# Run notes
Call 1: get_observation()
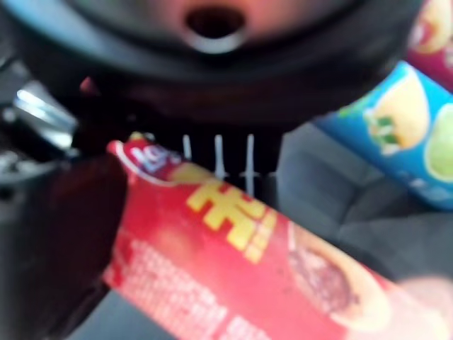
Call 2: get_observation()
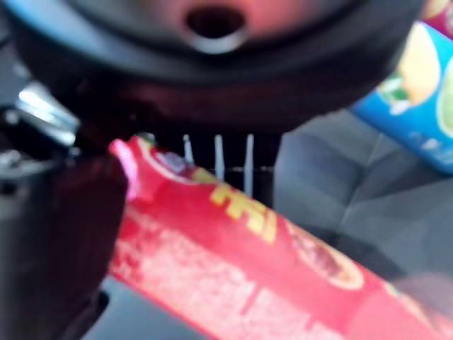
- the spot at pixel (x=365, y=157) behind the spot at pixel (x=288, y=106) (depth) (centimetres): 18.8
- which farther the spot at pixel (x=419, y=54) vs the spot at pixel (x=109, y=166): spot at pixel (x=419, y=54)
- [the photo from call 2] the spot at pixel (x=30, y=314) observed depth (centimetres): 8.0
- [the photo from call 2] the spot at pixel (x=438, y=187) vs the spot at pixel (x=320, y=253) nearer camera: spot at pixel (x=320, y=253)
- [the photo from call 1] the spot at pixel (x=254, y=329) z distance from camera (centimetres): 8.1
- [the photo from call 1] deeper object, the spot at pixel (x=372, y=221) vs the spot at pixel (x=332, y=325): spot at pixel (x=372, y=221)
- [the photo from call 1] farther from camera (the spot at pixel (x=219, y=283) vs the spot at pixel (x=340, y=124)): spot at pixel (x=340, y=124)
